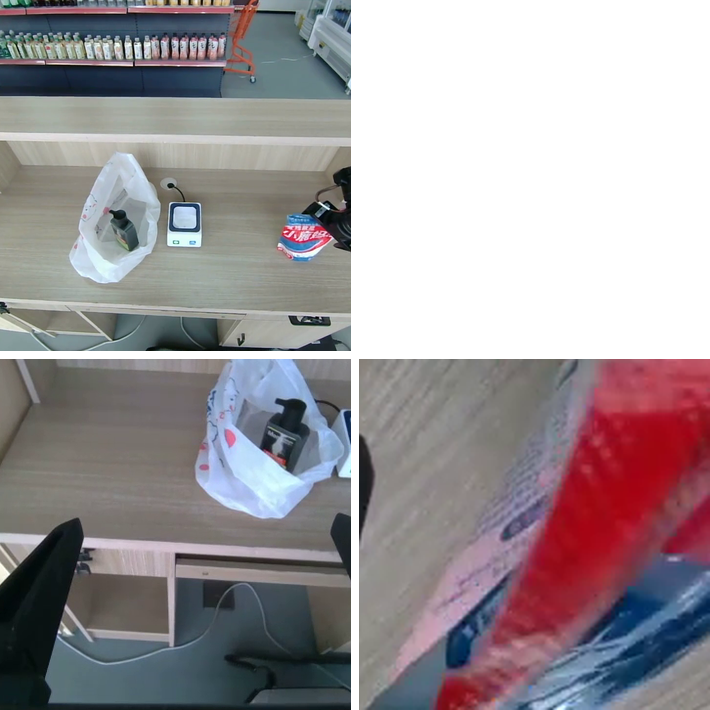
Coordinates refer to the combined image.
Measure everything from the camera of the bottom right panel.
lens-to-point 409,362 distance: 23 cm
point 362,628 depth (from camera): 29 cm
camera range to point 500,362: 22 cm
point 362,628 to point 500,362 dist: 13 cm
depth to point 469,512: 25 cm
